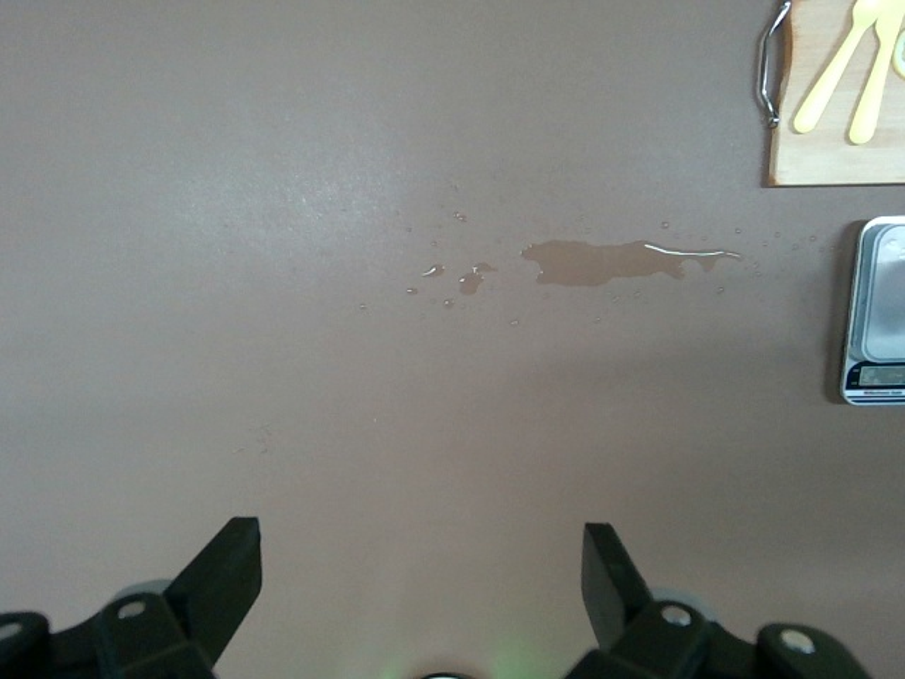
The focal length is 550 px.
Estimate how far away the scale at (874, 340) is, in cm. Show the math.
True span ~ 20.0 cm
Edges: (873, 219), (873, 403)
Span in the image = 403 - 219 = 184 px
Distance from the camera = focal length * true span / span in the image = 550 * 20.0 / 184 = 59.8 cm
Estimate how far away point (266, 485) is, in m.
0.662
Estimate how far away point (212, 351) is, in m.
0.628
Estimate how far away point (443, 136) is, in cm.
57.4
